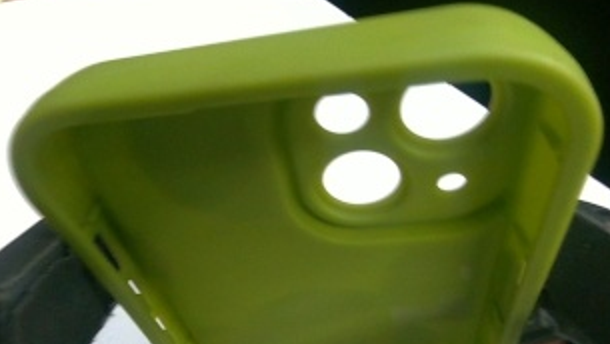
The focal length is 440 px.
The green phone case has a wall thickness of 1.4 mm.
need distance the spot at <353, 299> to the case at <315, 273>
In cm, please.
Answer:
1.1 centimetres
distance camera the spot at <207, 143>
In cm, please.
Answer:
6.4 centimetres
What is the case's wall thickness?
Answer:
1.4 mm
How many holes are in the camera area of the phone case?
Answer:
There are four holes in the camera area.
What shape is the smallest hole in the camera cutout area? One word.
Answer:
Oval
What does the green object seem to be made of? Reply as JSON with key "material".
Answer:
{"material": "silicone or soft plastic"}
